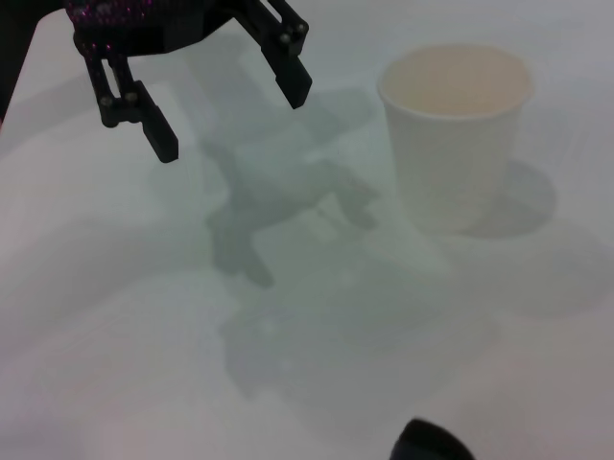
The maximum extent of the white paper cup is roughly 3.9 inches.
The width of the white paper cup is 2.5 inches.
